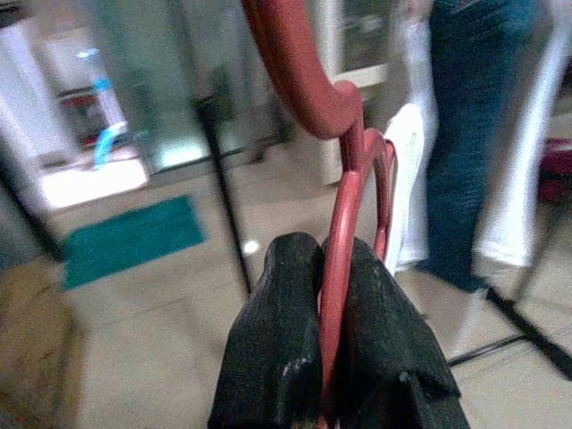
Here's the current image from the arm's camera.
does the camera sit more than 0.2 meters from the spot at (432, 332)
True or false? false
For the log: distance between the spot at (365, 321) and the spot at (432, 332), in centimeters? 1.2 centimeters
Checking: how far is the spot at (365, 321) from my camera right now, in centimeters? 6.2 centimeters
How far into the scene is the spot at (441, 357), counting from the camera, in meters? 0.061 meters
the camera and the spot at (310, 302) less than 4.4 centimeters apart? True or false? false
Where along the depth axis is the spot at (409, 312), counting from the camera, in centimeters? 6.4 centimeters
